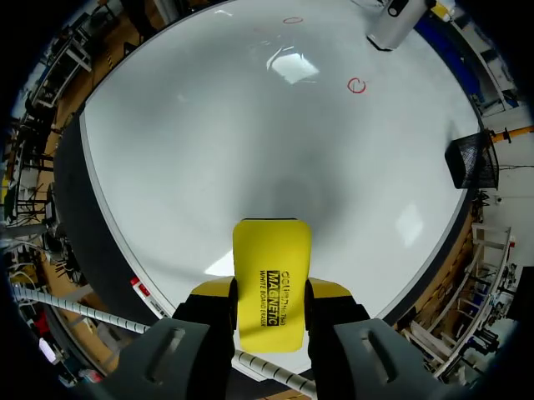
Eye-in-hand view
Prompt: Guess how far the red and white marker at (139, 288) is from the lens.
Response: 150 mm

